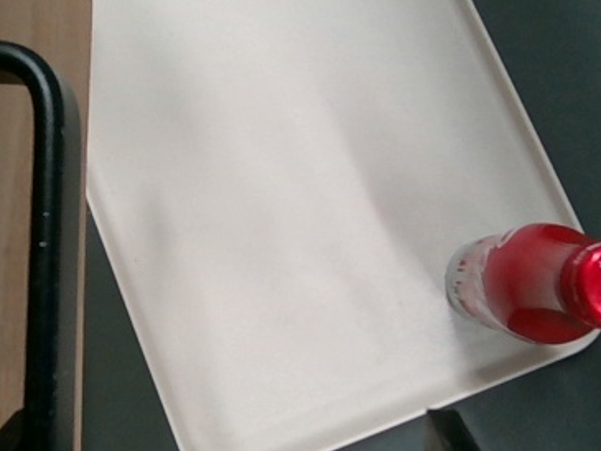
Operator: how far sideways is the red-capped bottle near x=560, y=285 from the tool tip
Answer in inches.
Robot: 4.3 to the right
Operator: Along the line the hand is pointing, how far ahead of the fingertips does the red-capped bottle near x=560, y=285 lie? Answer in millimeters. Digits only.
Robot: 65
